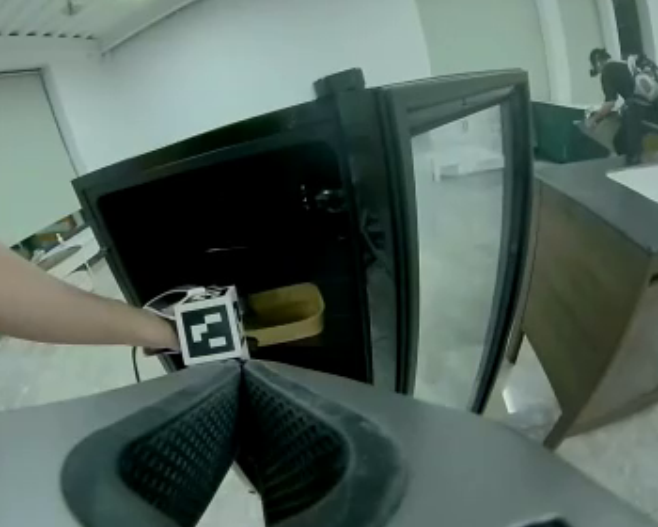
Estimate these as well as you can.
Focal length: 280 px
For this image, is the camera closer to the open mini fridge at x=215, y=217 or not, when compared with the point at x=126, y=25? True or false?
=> True.
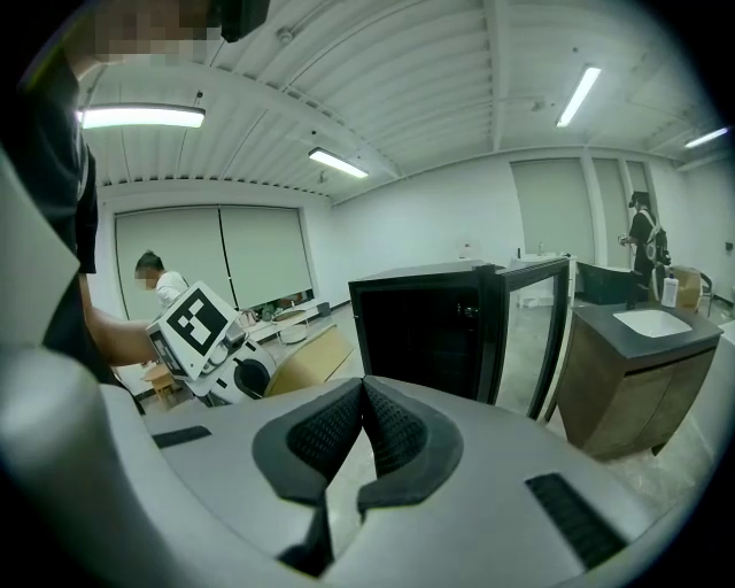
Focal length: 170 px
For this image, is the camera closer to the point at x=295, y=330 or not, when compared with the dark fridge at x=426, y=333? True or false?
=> False.
